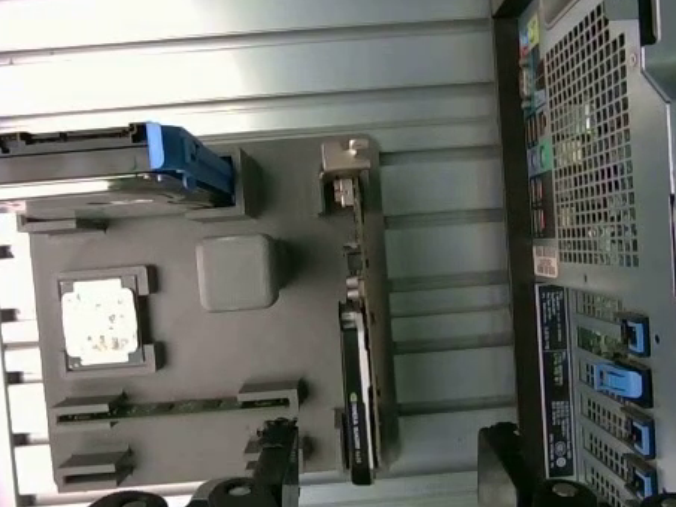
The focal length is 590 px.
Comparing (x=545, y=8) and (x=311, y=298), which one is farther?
(x=311, y=298)

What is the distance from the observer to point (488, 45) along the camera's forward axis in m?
0.362

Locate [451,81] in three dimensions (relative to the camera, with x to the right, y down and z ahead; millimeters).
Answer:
(70, -107, 364)

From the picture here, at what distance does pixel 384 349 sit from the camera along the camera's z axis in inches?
14.34

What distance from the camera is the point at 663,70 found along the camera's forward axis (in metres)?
0.210

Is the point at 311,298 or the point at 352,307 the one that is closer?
the point at 352,307

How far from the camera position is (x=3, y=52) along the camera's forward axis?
376mm

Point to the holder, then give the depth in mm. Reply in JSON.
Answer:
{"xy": [179, 349], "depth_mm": 365}

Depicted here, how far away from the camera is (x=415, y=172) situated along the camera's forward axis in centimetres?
36.6

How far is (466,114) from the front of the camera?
36.4cm

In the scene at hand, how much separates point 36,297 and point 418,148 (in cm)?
25.3

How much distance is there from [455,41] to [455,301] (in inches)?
6.38

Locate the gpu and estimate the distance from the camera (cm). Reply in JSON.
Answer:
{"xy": [360, 349], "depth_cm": 28.8}

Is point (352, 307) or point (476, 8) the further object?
point (476, 8)

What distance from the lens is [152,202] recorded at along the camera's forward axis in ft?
0.888

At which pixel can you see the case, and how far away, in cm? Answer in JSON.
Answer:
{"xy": [596, 197], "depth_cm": 25.9}

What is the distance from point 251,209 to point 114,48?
0.459 ft

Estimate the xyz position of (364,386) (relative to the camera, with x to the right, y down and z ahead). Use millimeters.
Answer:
(13, 66, 289)

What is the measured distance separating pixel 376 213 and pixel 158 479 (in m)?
0.215

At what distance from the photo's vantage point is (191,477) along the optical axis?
366mm
